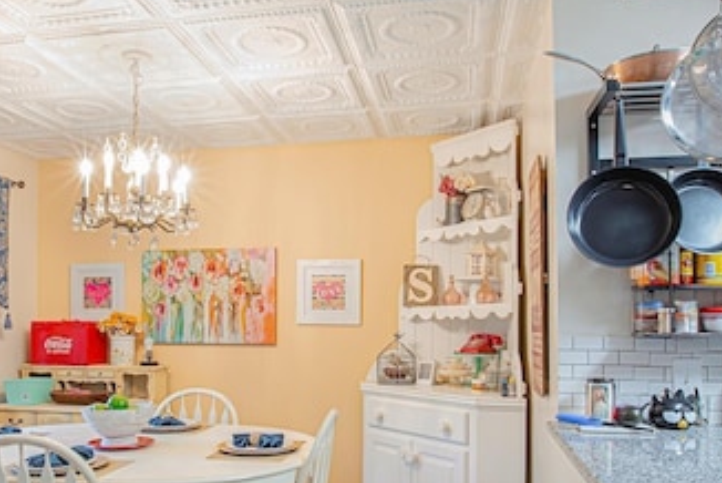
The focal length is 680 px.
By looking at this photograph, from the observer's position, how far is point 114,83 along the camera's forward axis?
10.7ft

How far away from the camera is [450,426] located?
3.23m

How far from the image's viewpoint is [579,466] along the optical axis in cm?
158

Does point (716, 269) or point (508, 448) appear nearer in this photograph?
point (716, 269)

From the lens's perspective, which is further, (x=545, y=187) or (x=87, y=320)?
(x=87, y=320)

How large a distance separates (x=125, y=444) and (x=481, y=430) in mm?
1601

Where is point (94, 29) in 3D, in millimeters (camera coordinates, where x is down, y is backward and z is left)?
(-806, -2706, 1038)

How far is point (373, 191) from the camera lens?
4.25 m

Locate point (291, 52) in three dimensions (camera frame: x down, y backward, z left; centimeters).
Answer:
(-78, -296, 30)

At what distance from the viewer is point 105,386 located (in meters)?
4.09

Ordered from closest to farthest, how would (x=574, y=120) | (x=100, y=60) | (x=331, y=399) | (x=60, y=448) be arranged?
(x=60, y=448) < (x=574, y=120) < (x=100, y=60) < (x=331, y=399)

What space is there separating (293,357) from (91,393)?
1.26m

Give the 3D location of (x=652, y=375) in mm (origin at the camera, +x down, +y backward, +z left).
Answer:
(455, -2272, -969)

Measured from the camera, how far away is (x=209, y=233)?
14.4 ft

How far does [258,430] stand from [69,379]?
177cm

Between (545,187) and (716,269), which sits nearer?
(716,269)

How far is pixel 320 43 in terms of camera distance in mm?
2876

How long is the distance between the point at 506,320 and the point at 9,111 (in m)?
2.87

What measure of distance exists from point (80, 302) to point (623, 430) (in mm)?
3656

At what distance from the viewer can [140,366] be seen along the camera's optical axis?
416 cm

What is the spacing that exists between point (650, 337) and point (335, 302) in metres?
2.22

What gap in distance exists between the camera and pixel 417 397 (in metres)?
3.44

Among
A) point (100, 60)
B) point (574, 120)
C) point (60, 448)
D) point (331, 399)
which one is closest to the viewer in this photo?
point (60, 448)
